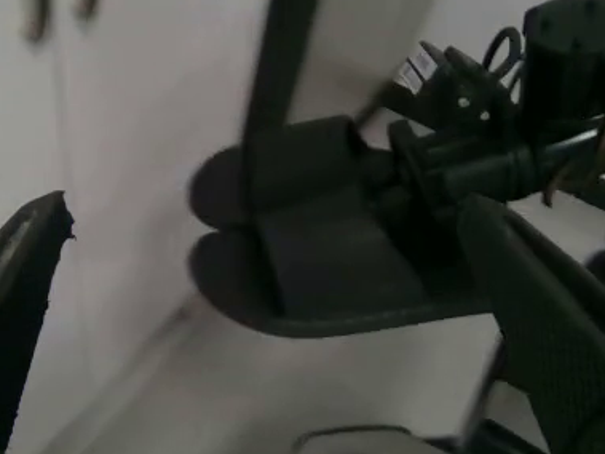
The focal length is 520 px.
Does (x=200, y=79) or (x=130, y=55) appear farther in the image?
(x=200, y=79)

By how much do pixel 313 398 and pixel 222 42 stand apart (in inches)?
23.44

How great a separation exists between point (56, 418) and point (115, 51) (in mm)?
272

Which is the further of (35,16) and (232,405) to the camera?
(232,405)

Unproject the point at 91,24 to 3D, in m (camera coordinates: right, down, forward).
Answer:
(-0.100, -0.096, 0.231)

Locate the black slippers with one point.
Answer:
[307, 238]

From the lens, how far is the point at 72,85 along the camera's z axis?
23.1 cm

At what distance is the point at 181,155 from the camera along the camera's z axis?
352 millimetres

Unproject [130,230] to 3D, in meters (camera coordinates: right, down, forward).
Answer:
(-0.114, 0.003, 0.326)

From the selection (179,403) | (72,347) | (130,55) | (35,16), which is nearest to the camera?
(35,16)

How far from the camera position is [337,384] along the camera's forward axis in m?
0.836

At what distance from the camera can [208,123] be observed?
375mm

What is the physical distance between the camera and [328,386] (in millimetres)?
819

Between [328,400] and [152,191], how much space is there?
56.8cm

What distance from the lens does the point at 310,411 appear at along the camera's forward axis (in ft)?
2.564

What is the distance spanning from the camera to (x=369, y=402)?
847 millimetres

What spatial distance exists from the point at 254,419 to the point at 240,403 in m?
0.031

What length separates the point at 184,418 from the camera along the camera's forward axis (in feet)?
2.324
